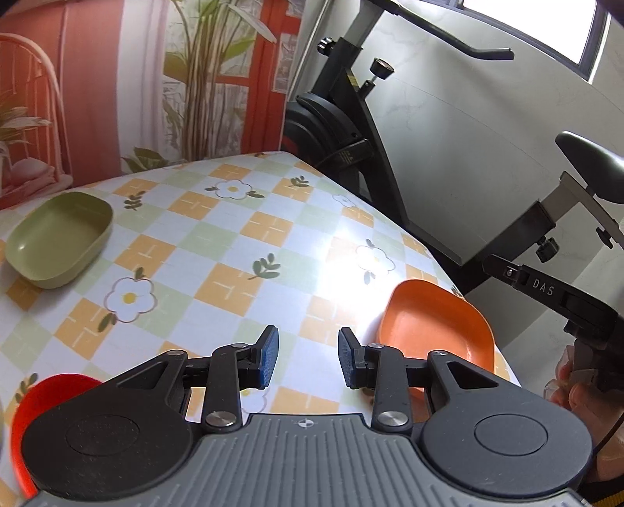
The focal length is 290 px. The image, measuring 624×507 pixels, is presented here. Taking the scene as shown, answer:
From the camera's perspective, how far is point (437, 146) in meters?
0.78

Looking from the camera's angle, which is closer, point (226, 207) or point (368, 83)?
point (226, 207)

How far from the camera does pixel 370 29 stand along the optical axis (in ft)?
1.66

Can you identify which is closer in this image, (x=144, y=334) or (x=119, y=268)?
(x=144, y=334)

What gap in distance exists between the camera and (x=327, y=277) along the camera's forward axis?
338mm

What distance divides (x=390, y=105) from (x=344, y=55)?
31.0cm

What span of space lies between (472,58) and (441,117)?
0.733 ft

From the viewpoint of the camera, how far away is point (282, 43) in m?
0.50

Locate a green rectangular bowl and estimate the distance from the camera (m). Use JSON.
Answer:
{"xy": [59, 238], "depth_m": 0.271}

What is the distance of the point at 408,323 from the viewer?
0.32 m

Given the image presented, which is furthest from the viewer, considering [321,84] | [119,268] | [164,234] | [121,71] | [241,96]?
[321,84]

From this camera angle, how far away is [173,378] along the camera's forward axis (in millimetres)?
74

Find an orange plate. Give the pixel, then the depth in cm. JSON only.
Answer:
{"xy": [432, 324], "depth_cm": 31.9}

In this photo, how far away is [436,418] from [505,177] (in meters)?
0.86

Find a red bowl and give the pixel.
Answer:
(39,394)

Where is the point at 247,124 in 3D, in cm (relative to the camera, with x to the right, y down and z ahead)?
(-13.5, -31.6, 60.4)

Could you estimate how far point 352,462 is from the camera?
0.05 metres

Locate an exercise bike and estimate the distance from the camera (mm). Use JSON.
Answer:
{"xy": [351, 116], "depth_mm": 638}

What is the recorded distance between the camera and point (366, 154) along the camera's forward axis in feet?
2.11

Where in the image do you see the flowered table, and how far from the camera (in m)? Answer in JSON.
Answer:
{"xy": [234, 254], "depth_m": 0.329}

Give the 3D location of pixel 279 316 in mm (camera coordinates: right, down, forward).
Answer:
(-26, 52, 286)

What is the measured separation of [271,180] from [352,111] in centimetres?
33.3
